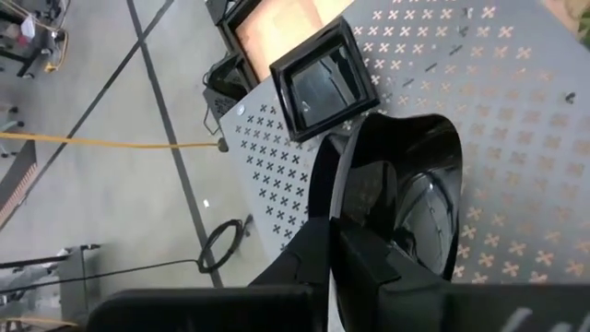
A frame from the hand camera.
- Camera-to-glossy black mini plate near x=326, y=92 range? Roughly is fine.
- 8 inches
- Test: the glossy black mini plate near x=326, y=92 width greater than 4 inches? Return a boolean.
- false
